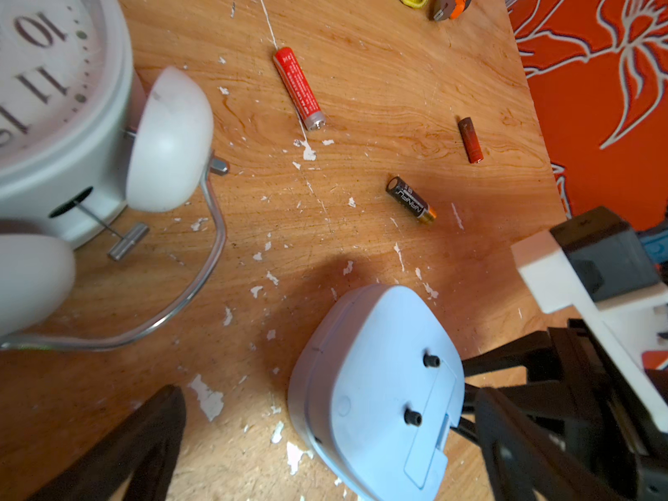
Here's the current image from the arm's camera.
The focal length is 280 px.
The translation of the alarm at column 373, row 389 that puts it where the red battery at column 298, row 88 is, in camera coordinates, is 1.6 inches left, 6.1 inches up and 1.9 inches forward.
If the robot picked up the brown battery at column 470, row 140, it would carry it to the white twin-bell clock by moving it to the left in the frame.
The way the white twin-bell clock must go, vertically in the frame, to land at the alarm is down.
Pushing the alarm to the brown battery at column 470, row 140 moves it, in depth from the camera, farther
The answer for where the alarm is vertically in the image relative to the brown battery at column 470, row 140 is down.
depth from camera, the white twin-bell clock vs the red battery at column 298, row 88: closer
